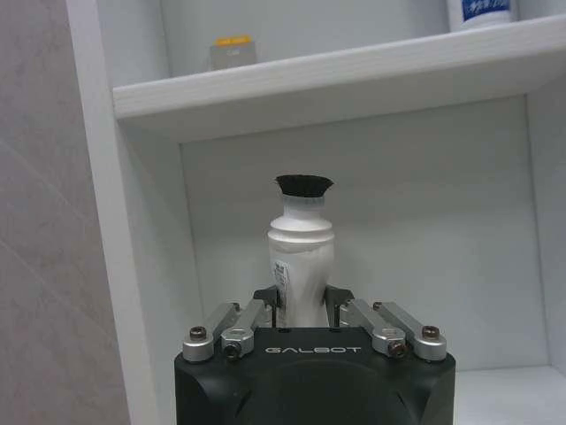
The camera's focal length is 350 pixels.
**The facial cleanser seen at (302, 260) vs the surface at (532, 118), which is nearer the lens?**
facial cleanser seen at (302, 260)

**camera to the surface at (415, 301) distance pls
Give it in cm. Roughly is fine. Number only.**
27

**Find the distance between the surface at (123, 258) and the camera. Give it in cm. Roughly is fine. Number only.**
19

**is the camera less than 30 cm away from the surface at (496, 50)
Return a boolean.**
true

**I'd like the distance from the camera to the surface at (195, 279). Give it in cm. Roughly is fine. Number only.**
28

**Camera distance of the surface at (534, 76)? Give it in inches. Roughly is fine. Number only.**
8

